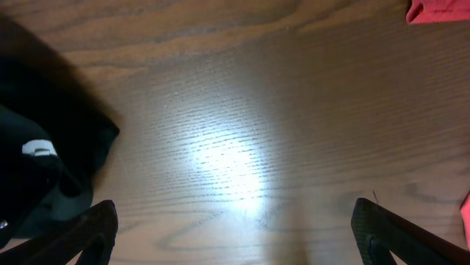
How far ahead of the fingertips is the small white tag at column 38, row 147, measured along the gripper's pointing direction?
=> approximately 13.2 centimeters
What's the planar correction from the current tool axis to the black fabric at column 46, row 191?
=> 19.0 centimeters to the left, 8.4 centimeters down
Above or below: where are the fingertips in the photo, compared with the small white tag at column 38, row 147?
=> below
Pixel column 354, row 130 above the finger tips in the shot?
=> yes
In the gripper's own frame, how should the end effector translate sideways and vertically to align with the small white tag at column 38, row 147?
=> 19.3 centimeters to the left, 4.0 centimeters down
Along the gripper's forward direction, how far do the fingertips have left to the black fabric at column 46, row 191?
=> approximately 12.0 centimeters
